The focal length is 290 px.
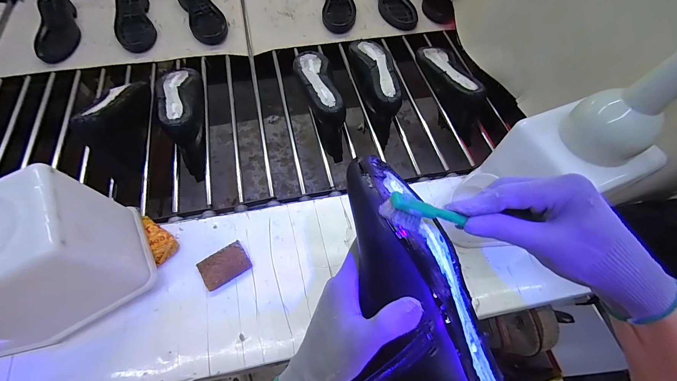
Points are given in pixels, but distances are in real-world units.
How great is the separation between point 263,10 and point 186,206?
0.591m

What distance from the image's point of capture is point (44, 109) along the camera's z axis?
0.657 m

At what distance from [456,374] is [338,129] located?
1.590 ft

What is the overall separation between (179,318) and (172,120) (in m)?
0.332

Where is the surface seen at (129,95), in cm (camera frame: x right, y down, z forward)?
(-41.2, -18.6, 57.9)

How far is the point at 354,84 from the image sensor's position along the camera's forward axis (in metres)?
0.713

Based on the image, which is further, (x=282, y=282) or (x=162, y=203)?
(x=162, y=203)

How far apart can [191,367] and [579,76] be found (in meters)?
0.701

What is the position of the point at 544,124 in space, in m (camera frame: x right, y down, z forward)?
(0.281, -0.090, 0.401)

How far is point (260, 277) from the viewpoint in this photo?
17.79 inches

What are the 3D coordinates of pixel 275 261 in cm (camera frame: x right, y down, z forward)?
(-10.0, 11.2, 46.5)

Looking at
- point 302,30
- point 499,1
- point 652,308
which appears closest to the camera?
point 652,308

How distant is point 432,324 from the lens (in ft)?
0.701

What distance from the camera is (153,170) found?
1.907ft

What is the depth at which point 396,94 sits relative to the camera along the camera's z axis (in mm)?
601

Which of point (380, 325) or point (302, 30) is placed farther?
point (302, 30)

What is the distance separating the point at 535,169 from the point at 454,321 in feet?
0.972

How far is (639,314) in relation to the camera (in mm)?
203

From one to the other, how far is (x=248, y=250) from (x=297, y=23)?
2.142ft

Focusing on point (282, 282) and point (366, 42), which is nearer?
point (282, 282)

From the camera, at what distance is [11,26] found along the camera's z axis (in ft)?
2.612

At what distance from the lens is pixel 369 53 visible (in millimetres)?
667

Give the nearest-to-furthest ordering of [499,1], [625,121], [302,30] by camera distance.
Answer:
[625,121] < [499,1] < [302,30]
